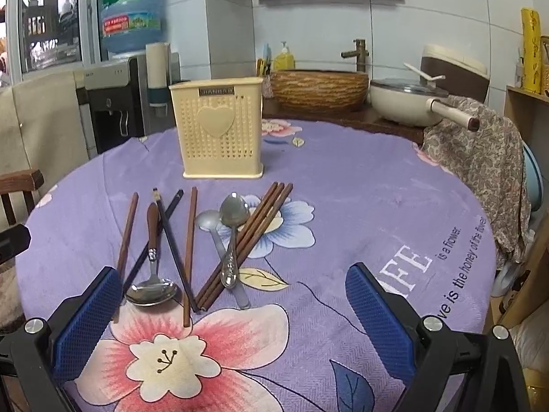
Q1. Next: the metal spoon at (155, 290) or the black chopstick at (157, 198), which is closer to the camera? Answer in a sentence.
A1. The metal spoon sits closer.

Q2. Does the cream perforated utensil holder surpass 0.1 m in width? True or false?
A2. true

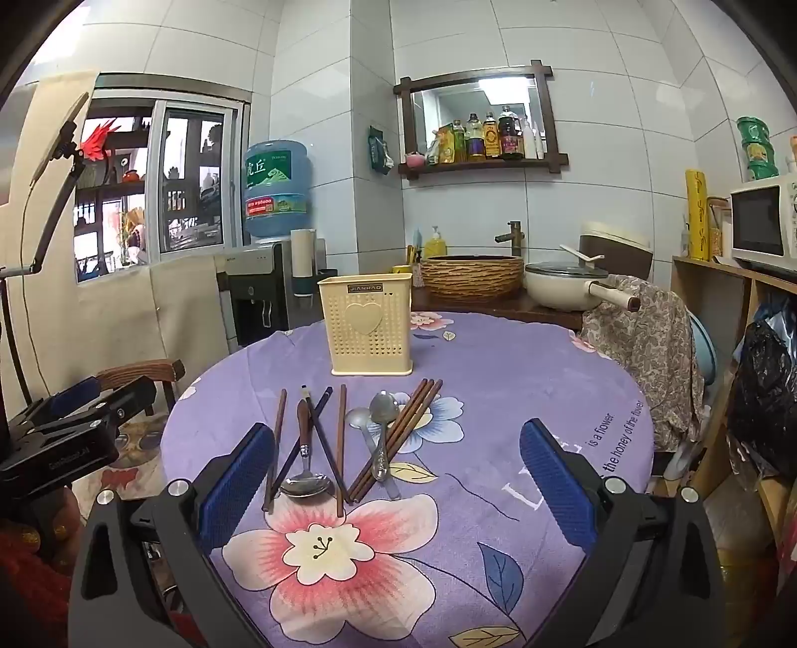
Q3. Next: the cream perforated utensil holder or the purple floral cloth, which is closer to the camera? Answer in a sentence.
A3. The purple floral cloth sits closer.

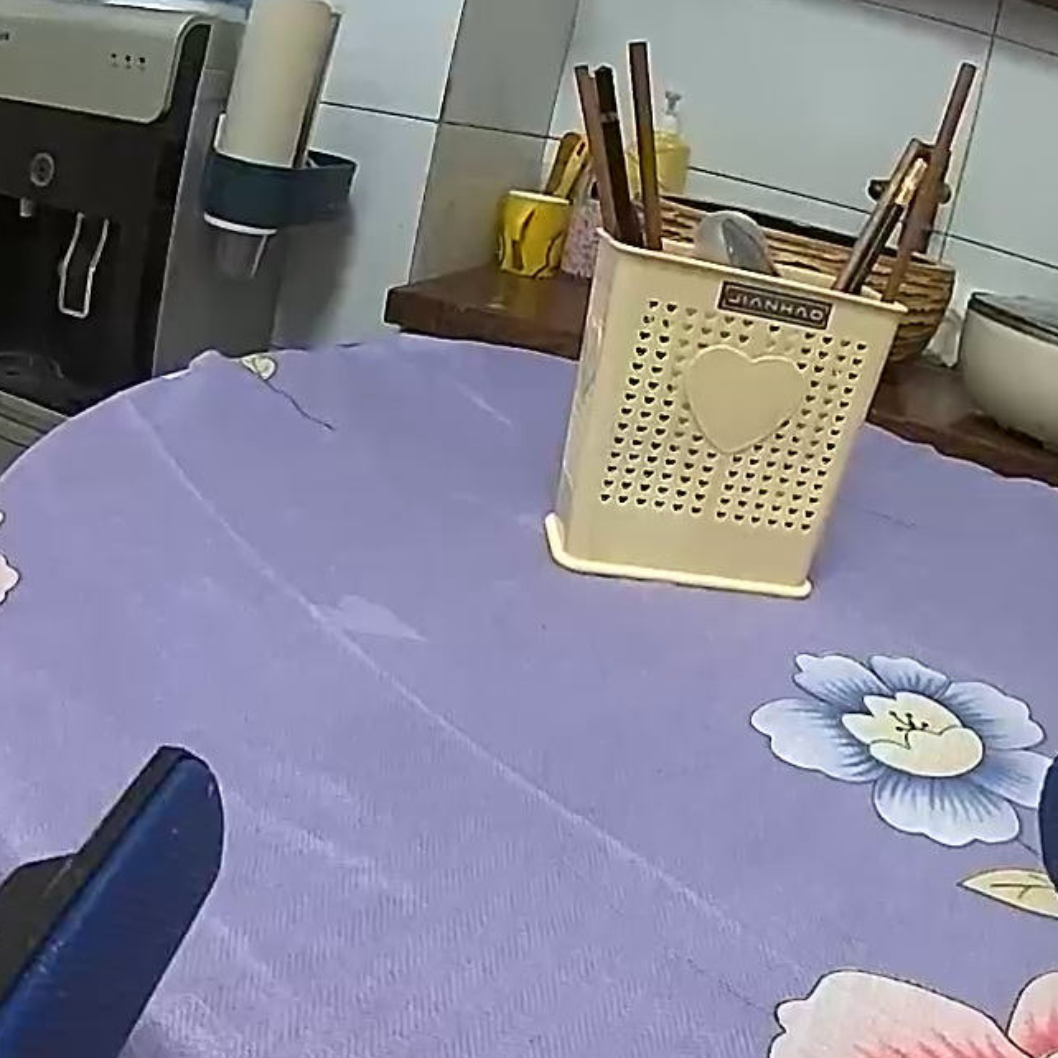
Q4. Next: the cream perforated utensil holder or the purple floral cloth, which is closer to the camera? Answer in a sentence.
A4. The purple floral cloth sits closer.

